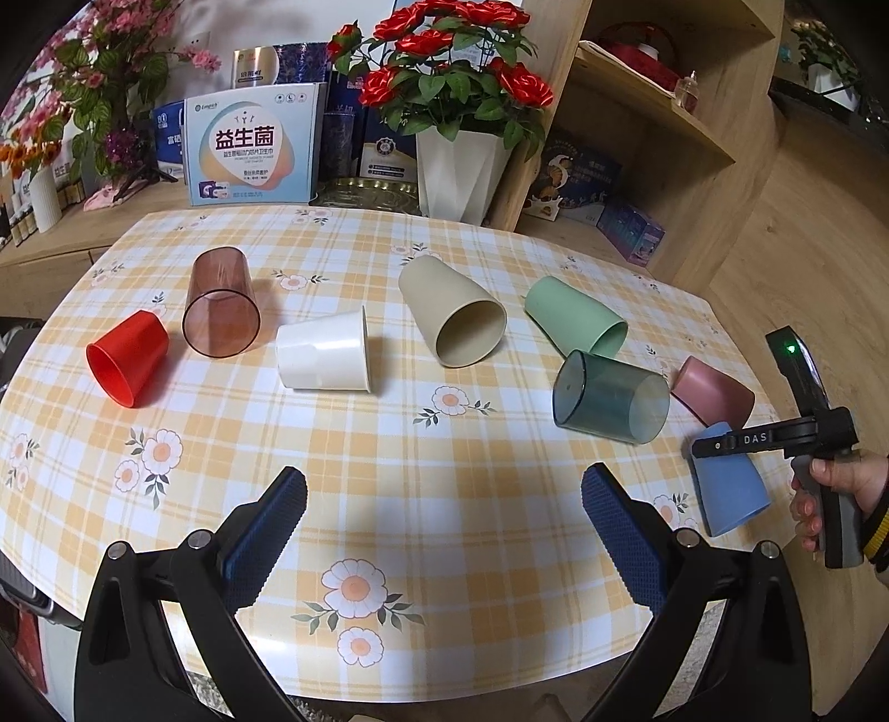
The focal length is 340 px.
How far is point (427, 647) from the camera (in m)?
0.150
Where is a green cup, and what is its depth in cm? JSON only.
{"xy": [569, 317], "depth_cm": 31.9}
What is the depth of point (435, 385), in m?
0.287
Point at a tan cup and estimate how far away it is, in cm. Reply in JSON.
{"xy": [452, 311], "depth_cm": 25.7}
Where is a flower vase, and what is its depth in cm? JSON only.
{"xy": [458, 176], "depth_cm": 47.6}
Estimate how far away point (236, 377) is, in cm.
24.5
